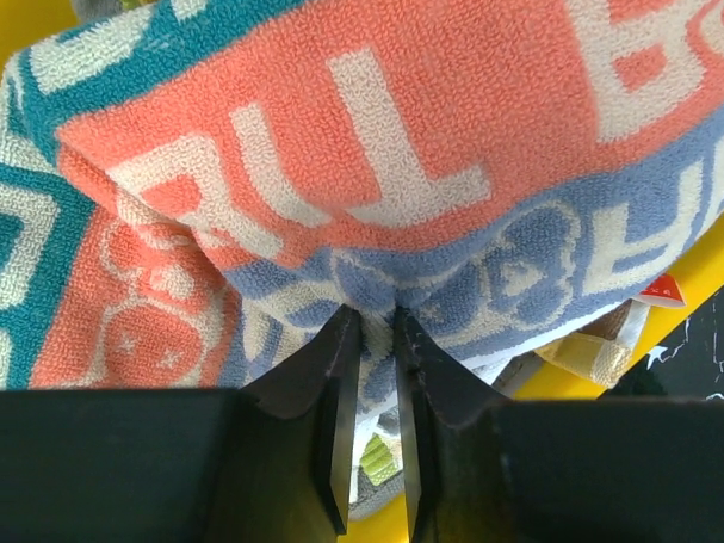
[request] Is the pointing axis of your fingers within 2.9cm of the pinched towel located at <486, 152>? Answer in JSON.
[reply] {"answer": false}
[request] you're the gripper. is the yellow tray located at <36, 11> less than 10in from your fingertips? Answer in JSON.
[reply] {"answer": true}
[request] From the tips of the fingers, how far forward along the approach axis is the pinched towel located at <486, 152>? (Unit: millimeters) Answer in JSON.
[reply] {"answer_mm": 6}
